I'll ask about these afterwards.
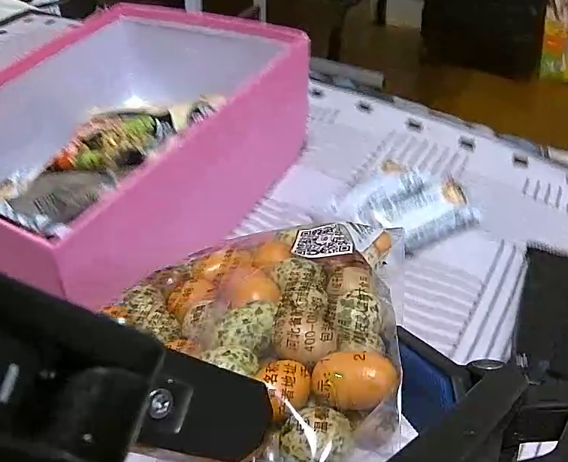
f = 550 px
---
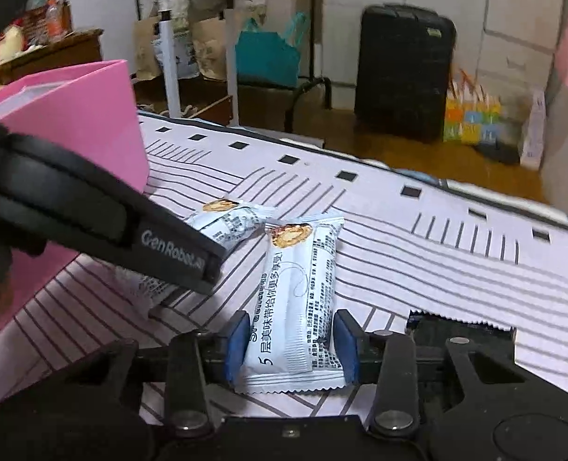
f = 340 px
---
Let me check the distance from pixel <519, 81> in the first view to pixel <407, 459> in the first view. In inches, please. About 66.0 in, straight-line.
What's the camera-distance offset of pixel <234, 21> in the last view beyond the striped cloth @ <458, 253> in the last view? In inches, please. 31.6 in farther.
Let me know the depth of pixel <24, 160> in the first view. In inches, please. Roughly 17.7 in.
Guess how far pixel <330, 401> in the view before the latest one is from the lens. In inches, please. It's 4.5 in away.
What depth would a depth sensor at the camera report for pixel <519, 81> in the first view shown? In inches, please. I'd say 59.9 in.
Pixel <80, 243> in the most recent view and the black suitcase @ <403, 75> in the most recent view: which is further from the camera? My answer is the black suitcase @ <403, 75> in the most recent view.
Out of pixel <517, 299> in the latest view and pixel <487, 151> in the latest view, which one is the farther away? Pixel <487, 151> in the latest view is the farther one.
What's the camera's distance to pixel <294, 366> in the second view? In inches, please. Depth: 4.9 in.
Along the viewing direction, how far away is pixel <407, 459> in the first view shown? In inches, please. Its depth is about 2.7 in.
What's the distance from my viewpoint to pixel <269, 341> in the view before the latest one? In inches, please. Its depth is about 5.1 in.
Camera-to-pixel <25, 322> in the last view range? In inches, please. Close to 6.5 in.
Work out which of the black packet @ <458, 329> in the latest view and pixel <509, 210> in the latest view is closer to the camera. The black packet @ <458, 329> in the latest view is in front.
